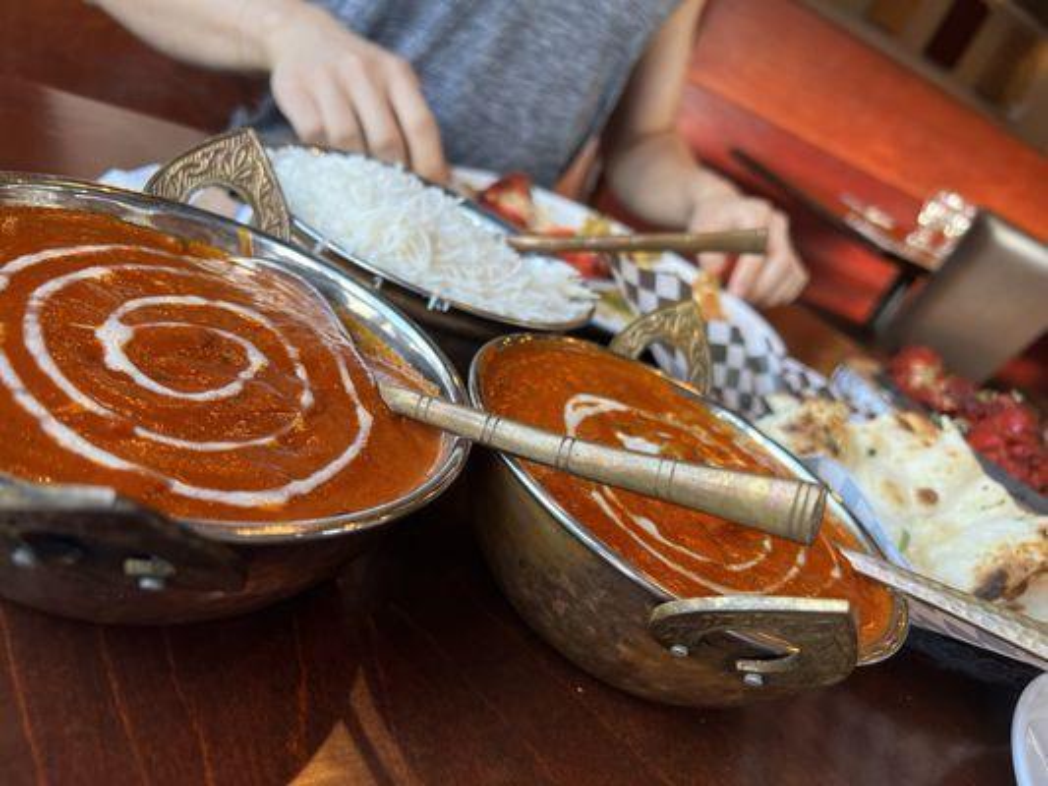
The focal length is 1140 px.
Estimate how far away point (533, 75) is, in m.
0.744
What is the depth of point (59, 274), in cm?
31.9
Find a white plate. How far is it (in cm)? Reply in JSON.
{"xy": [612, 297], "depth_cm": 57.9}
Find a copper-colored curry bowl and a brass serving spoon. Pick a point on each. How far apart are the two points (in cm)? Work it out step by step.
Copper-colored curry bowl: pixel (643, 610), depth ~ 30.6 cm
Brass serving spoon: pixel (632, 466), depth ~ 29.7 cm
Offset in the image plane ~ 3.9 cm
Depth offset = 30.6 - 29.7 = 0.9 cm
Straight-line distance = sqrt(offset in the image plane**2 + depth offset**2) = sqrt(3.9**2 + 0.9**2) = 4.0 cm
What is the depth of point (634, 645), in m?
0.316
